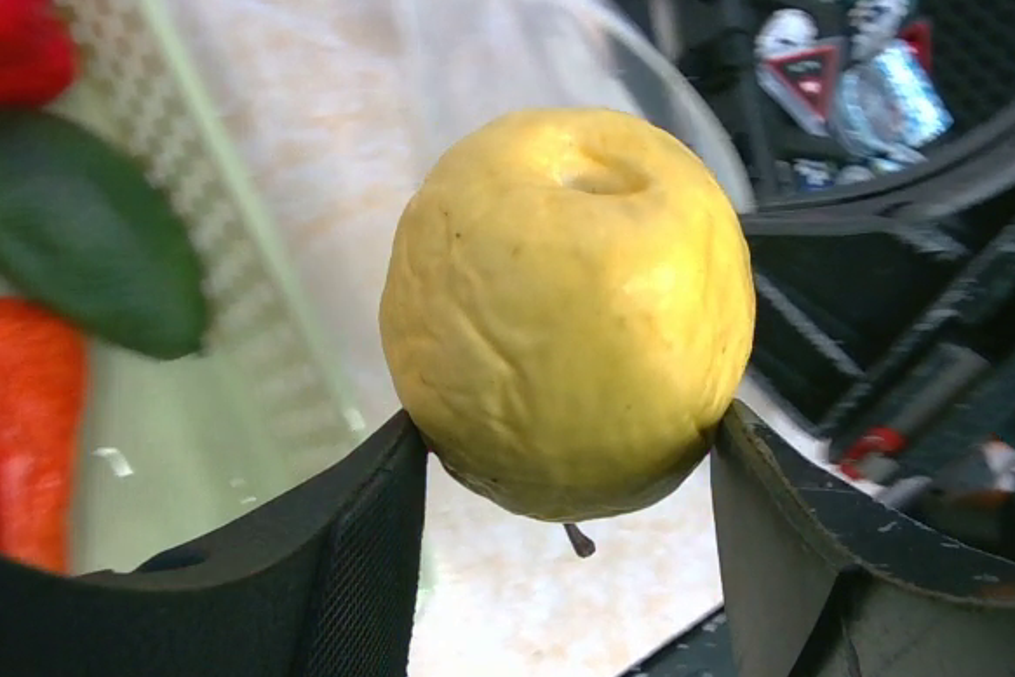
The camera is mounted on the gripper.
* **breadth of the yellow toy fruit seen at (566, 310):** 6.3cm
